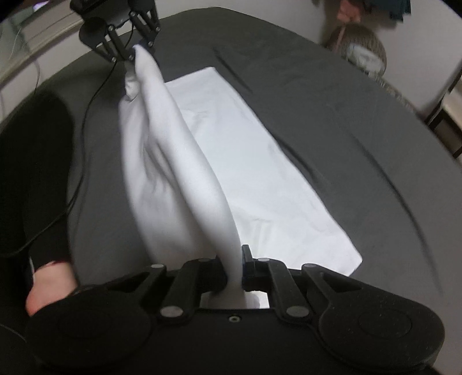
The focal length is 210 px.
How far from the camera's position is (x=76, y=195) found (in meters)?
0.29

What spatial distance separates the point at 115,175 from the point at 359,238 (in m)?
0.40

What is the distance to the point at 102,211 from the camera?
0.29 metres

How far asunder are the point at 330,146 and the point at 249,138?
0.493 feet

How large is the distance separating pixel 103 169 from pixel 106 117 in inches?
5.45

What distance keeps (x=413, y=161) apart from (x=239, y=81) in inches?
16.77

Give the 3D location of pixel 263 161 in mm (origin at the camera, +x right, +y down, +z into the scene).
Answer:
(42, -56, 309)

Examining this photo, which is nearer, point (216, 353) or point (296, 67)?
point (216, 353)

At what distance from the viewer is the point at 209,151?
319 mm

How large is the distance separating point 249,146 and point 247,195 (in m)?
0.08

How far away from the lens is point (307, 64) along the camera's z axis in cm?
44.9

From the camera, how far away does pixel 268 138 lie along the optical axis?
329mm

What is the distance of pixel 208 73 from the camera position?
0.40 meters

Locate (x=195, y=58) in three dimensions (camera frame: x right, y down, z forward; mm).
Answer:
(-101, -360, 451)

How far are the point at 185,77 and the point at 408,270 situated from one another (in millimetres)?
568

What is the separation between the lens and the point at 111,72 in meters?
0.43

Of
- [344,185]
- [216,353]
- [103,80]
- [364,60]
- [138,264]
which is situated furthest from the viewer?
[364,60]

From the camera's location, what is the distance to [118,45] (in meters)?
0.22

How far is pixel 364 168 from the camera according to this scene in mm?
332

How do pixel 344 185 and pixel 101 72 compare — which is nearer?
pixel 344 185

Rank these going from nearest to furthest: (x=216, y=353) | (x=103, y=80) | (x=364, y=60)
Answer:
(x=216, y=353) → (x=103, y=80) → (x=364, y=60)

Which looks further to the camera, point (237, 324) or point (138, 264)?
point (138, 264)

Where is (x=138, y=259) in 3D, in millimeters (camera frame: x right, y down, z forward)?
(-131, 80, 260)
